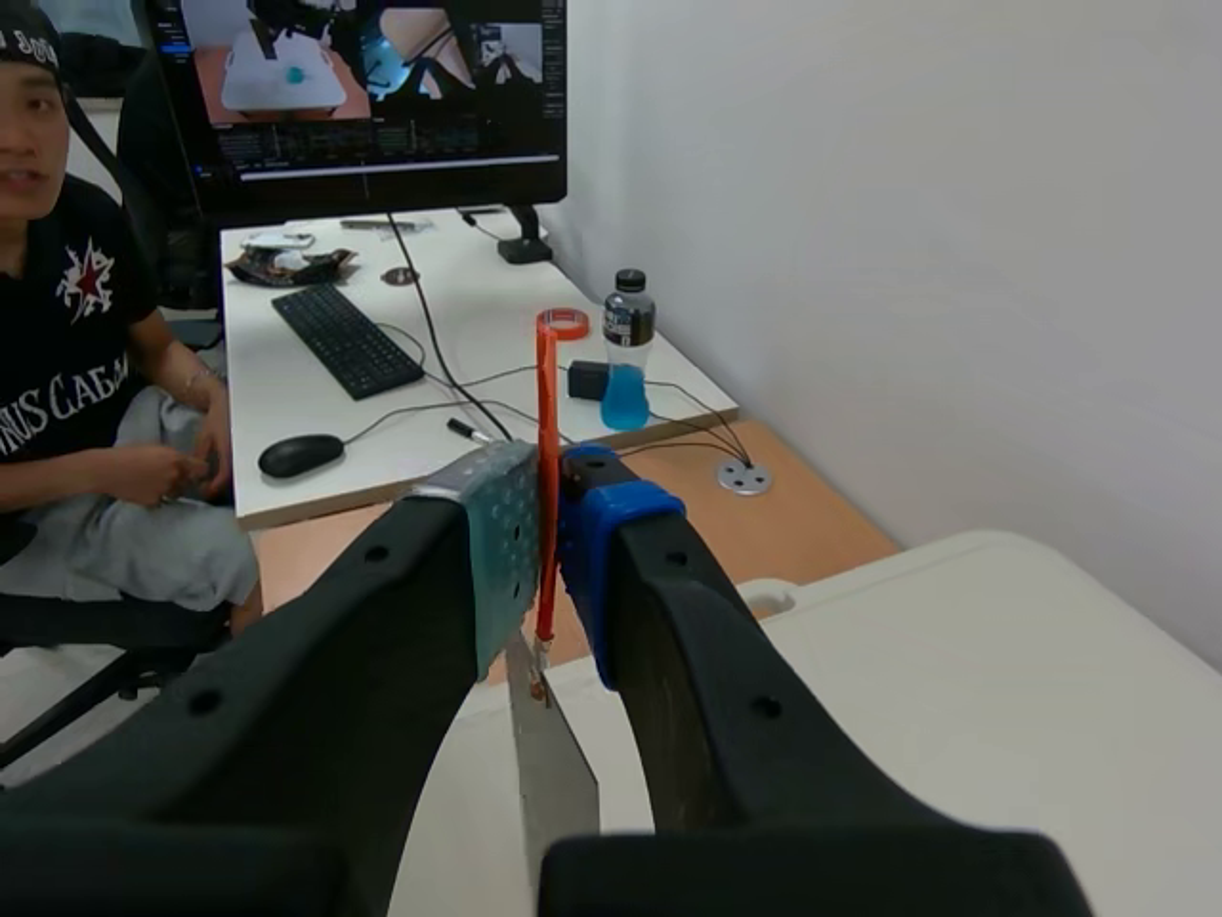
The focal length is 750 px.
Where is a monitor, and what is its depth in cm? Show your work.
Position in the image: (316, 106)
Endpoints: (174, 113), (566, 113)
Apparent size = 566 - 174 = 392 px
True size ≈ 58.4 cm
Depth = focal length · true size / apparent size = 750 · 58.4 / 392 = 111.7 cm
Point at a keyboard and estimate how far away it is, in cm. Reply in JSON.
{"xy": [350, 344], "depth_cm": 117.2}
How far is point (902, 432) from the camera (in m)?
0.846
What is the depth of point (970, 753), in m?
0.427
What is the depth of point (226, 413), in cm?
105.0
